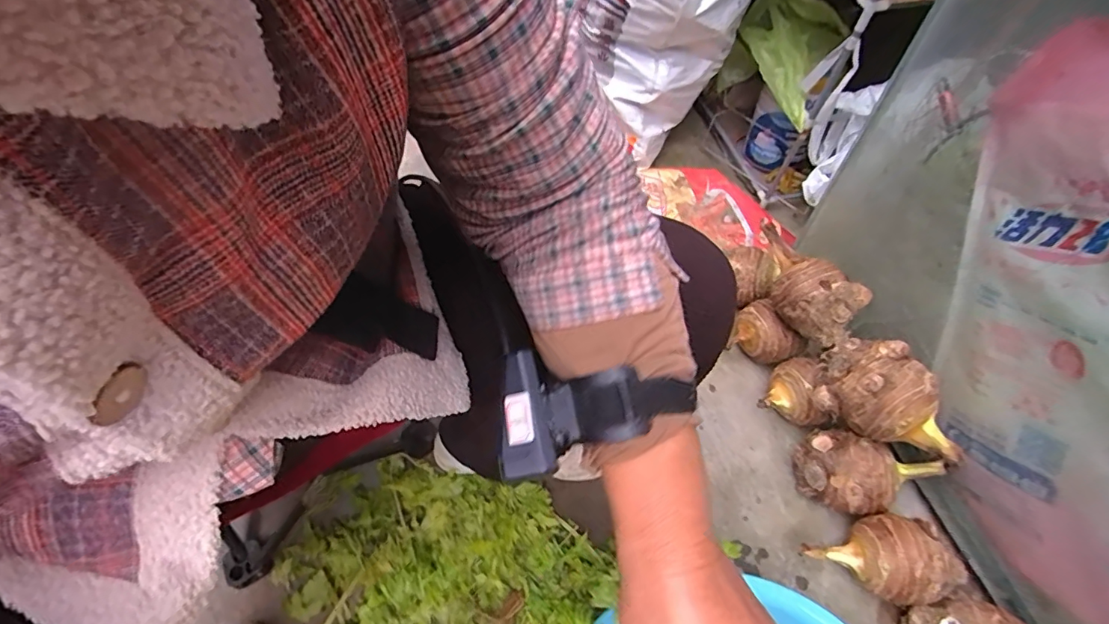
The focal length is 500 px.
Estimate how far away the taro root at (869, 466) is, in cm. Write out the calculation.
Opposite edges: (809, 434), (941, 474)
Physical span ≈ 18.3 cm
Apparent span = √((941 - 809)² + (474 - 434)²) = 138 px
Distance = focal length × physical span / apparent span = 500 × 18.3 / 138 = 66.3 cm
